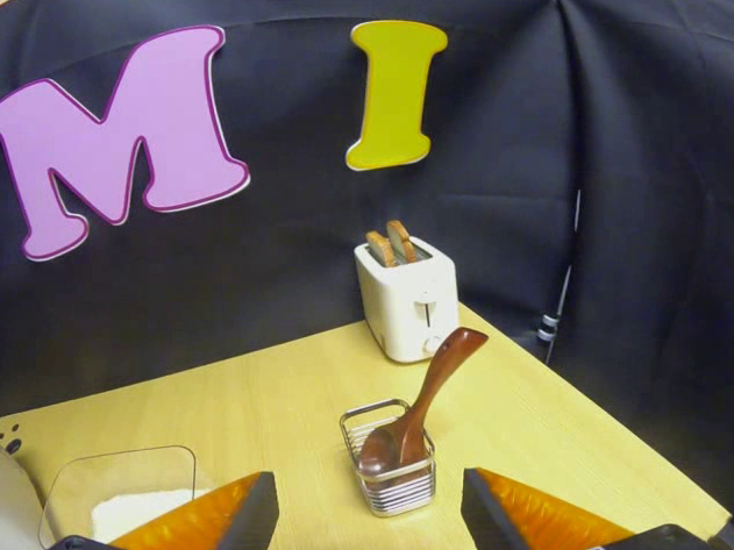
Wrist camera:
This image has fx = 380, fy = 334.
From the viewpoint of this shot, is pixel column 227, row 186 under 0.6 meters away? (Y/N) Y.
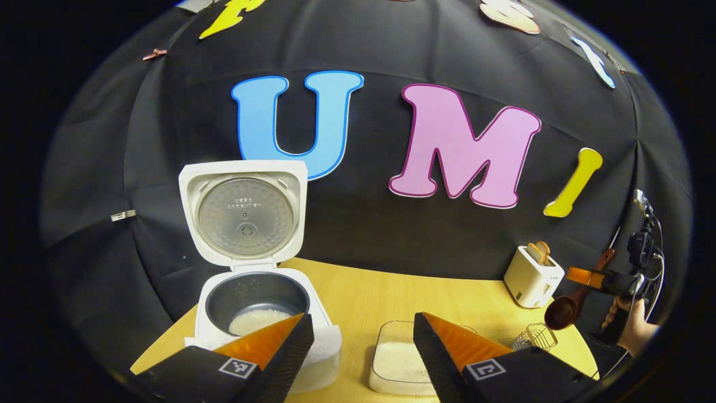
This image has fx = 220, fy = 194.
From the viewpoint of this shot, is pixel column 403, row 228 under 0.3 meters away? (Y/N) N.
